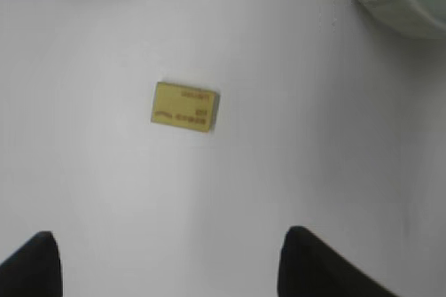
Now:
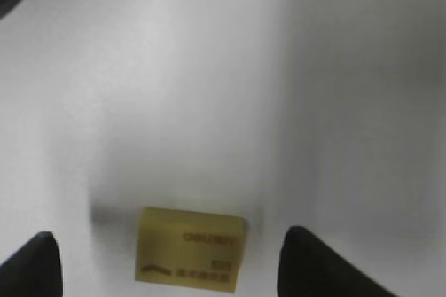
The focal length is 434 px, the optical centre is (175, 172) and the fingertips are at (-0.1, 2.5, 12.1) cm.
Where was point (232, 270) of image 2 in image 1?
[208, 116]
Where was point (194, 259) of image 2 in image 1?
[186, 108]
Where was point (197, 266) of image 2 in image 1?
[187, 112]
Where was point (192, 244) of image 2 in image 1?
[185, 98]
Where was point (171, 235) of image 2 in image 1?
[174, 92]
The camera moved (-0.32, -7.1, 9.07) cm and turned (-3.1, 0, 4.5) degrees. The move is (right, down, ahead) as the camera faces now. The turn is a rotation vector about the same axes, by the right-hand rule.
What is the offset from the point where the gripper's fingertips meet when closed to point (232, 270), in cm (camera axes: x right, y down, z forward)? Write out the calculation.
In image 1: (208, 116)
Lens distortion: small
Corrected for the turn = (208, 116) rotated by (3.1, 0, -4.5) degrees = (203, 90)
Parallax in y = 90 - 270 = -180 px
Pixels from centre = 90 - 172 = -82 px
Depth = (focal length × move down - pixels from centre × move ahead) / parallax = (434 × (-7.1) - (-82) × 9.07) / (-180) = (-3081.4 - (-743.74)) / (-180) = -2337.66 / (-180) = 13.0 cm
Right of the camera = (x - centre x) × depth / focal length = (232 - 175) × 13.0 / 434 = 1.7 cm
Down from the camera = (y - centre y) × depth / focal length = (270 - 172) × 13.0 / 434 = 2.9 cm
Offset = (right, down, depth) - fingertips = (1.7, 2.9, 13.0) - (-0.1, 2.5, 12.1) = (1.8, 0.4, 0.9) cm
Between the fingers? maybe
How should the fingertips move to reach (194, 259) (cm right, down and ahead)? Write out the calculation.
In image 1: (186, 108)
Lens distortion: small
Corrected for the turn = (186, 108) rotated by (3.1, 0, -4.5) degrees = (180, 83)
Parallax in y = 83 - 259 = -176 px
Pixels from centre = 83 - 172 = -89 px
Depth = (focal length × move down - pixels from centre × move ahead) / parallax = (434 × (-7.1) - (-89) × 9.07) / (-176) = (-3081.4 - (-807.23)) / (-176) = -2274.17 / (-176) = 12.9 cm
Right of the camera = (x - centre x) × depth / focal length = (194 - 175) × 12.9 / 434 = 0.6 cm
Down from the camera = (y - centre y) × depth / focal length = (259 - 172) × 12.9 / 434 = 2.6 cm
Offset = (right, down, depth) - fingertips = (0.6, 2.6, 12.9) - (-0.1, 2.5, 12.1) = (0.7, 0.1, 0.8) cm
Between the fingers? maybe
